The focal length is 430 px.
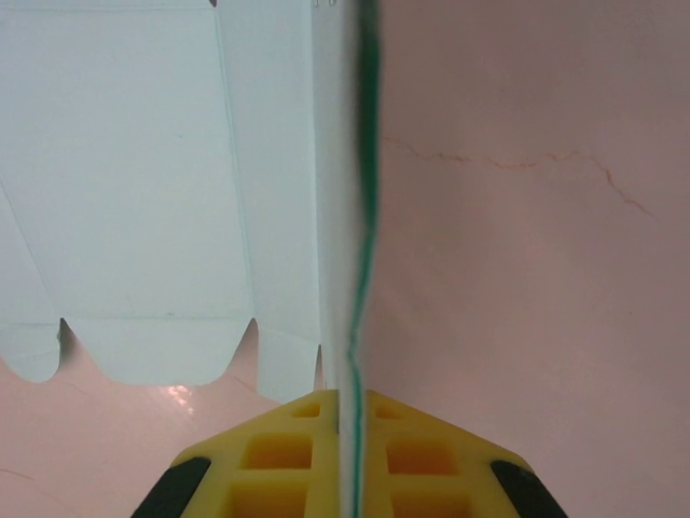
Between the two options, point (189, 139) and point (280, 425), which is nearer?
point (280, 425)

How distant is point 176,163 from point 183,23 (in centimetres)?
6.4

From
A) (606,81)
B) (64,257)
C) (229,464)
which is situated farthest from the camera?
(606,81)

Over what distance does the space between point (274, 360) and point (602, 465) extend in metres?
0.26

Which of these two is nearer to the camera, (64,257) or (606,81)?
(64,257)

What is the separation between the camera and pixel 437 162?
238 mm

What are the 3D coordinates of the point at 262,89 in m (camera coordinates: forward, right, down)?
(0.205, -0.039, -0.083)

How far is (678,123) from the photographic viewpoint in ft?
0.84

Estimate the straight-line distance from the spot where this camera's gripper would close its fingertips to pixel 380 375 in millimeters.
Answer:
178

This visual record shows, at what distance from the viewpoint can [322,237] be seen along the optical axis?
0.777 feet

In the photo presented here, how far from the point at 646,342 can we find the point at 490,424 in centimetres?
12.4

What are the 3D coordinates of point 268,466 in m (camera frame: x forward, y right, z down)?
(0.072, -0.013, 0.036)

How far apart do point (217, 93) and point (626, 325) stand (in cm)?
29.6

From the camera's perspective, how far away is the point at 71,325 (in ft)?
0.75

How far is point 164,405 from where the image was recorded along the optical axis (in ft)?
0.81

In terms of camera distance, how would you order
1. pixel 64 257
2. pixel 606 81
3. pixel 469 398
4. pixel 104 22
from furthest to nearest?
pixel 469 398 → pixel 606 81 → pixel 64 257 → pixel 104 22

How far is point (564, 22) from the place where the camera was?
22.9cm

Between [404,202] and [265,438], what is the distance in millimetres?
187

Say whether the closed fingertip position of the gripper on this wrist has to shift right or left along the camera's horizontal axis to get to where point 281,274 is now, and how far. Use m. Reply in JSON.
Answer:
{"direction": "left", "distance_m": 0.035}

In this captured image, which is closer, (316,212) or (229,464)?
(229,464)

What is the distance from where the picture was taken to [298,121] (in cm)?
21.1

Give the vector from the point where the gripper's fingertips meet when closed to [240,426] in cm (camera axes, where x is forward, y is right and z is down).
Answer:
(-2.0, -1.9, -0.4)

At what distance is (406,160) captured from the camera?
0.770ft

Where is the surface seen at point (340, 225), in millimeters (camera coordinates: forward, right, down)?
(247, -2, -20)

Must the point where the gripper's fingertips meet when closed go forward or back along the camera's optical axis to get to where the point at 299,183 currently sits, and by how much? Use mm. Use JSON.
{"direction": "forward", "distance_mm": 126}

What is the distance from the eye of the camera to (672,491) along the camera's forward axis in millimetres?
334

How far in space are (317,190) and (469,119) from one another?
3.70 inches
